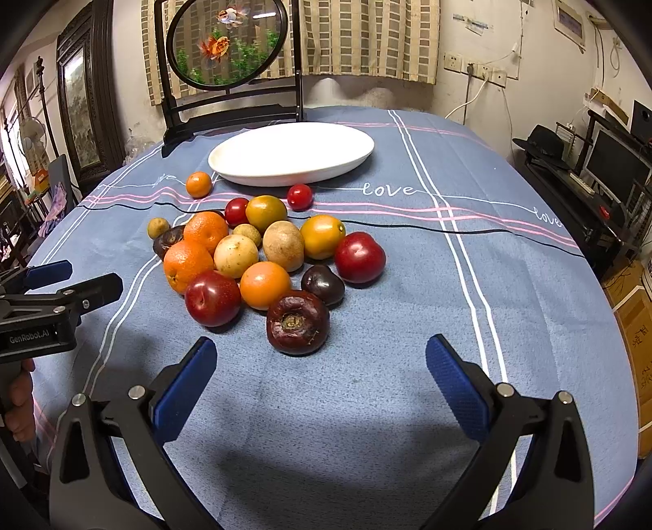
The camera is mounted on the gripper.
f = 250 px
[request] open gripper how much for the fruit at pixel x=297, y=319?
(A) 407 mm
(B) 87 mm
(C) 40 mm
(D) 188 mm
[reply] (C) 40 mm
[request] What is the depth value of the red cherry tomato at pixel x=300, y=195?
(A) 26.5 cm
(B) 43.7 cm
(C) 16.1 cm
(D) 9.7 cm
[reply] (A) 26.5 cm
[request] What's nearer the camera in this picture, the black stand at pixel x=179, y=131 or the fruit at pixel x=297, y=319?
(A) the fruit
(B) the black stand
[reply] (A) the fruit
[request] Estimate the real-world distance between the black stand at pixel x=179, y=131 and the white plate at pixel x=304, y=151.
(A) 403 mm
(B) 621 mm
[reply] (A) 403 mm
